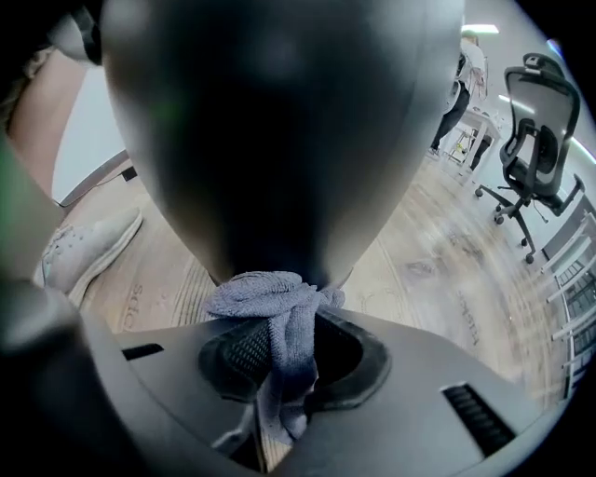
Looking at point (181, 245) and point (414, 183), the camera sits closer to point (181, 245).
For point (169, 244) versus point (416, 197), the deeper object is point (416, 197).
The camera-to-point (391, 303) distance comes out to 5.8 in.
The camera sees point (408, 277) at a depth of 6.7 in.
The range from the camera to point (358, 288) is 6.3 in.
